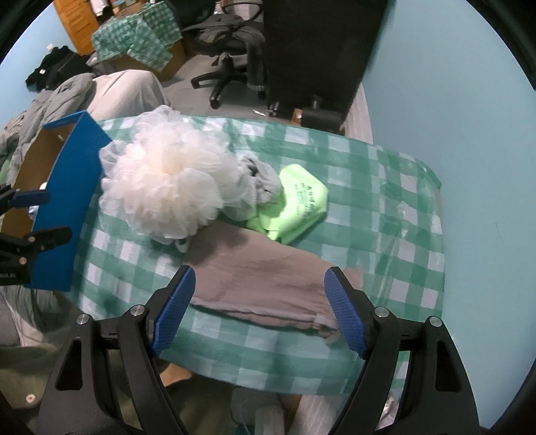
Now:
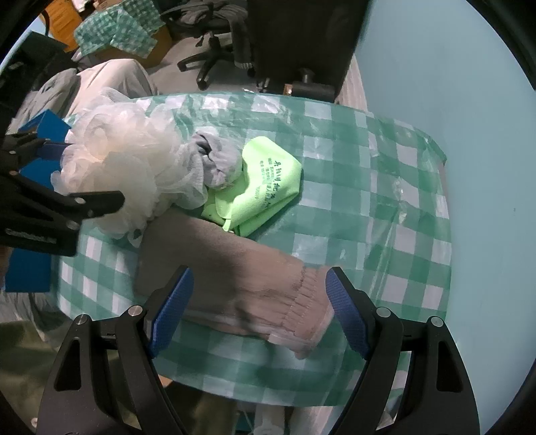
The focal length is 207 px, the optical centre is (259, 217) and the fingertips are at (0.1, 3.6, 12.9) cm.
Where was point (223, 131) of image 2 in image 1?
[262, 156]
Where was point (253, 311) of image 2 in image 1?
[295, 302]
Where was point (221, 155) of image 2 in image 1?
[267, 178]
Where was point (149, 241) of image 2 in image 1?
[197, 247]
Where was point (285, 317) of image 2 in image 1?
[322, 306]
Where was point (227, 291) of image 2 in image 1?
[270, 287]
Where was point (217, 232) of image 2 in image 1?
[263, 239]
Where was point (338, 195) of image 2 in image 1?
[355, 215]
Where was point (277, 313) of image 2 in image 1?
[316, 303]
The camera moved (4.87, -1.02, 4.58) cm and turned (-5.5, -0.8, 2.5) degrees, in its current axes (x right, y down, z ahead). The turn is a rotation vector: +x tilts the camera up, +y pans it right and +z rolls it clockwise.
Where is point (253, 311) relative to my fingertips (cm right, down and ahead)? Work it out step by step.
Same point in image 1: (295, 302)
Lens distortion: too large to triangulate
Depth by eye ~ 15.4 cm
Right of the camera ~ -0.5 cm
Down from the camera ~ 7.6 cm
From the fingertips = (right, down, depth) - fingertips = (-0.5, 7.6, 15.4) - (0.1, 3.6, 12.9) = (-0.6, 4.0, 2.5) cm
Between the fingers? no
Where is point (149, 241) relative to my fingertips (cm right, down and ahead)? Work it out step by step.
Same point in image 1: (197, 247)
Lens distortion: too large to triangulate
Depth by eye ~ 19.6 cm
Right of the camera ~ -11.6 cm
Down from the camera ~ 2.5 cm
From the fingertips = (right, down, depth) - fingertips = (-11.6, 2.5, 19.6) - (0.1, 3.6, 12.9) = (-11.7, -1.1, 6.7) cm
Between the fingers? no
